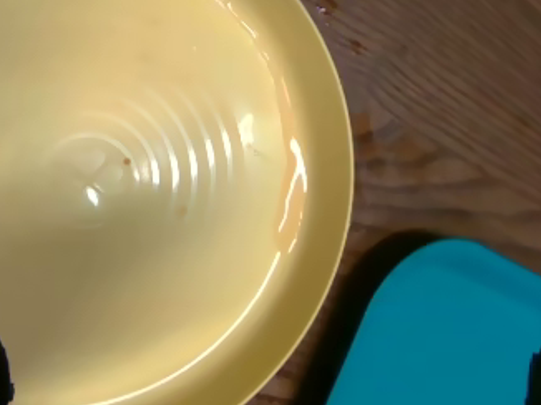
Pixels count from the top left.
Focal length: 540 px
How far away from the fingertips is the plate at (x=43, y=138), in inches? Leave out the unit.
4.7

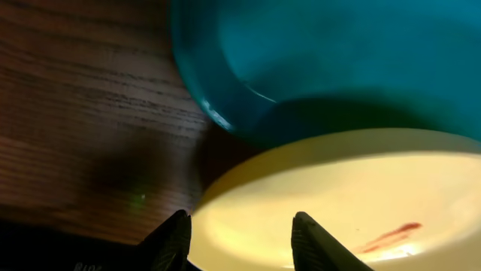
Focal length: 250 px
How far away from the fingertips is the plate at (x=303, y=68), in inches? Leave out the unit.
2.7

